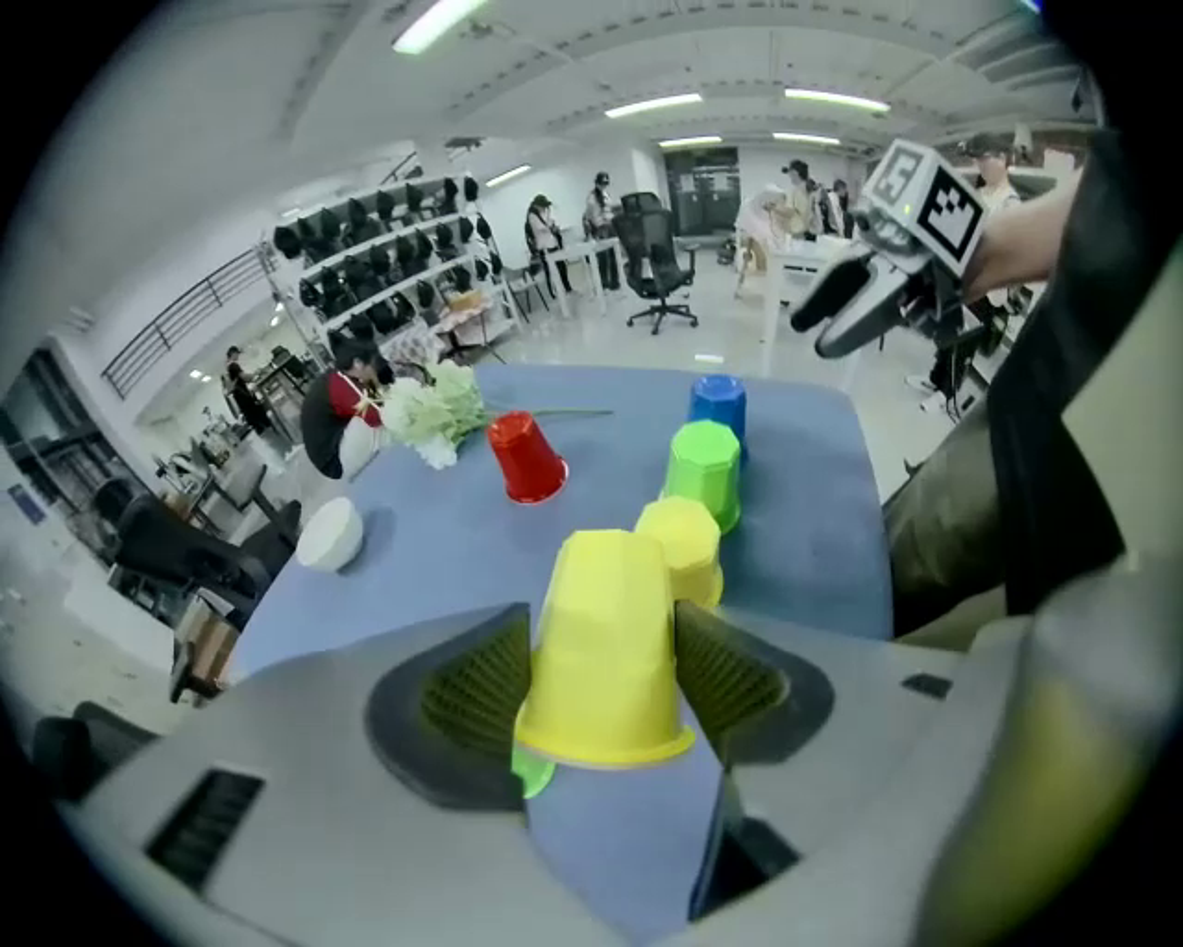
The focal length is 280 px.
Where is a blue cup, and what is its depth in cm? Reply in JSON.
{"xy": [716, 396], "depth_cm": 22.9}
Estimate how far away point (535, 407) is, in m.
0.421
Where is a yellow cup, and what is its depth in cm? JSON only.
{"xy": [601, 701], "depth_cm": 8.3}
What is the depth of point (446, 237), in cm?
195.7
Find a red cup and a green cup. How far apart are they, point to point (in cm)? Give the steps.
Red cup: pixel (536, 472), depth ≈ 27.6 cm
Green cup: pixel (705, 448), depth ≈ 19.2 cm
Offset across the image ≈ 13.9 cm
Depth offset = 27.6 - 19.2 = 8.4 cm
Straight-line distance = sqrt(offset across the image^2 + depth offset^2) = sqrt(13.9^2 + 8.4^2) = 16.2 cm
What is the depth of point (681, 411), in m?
0.349
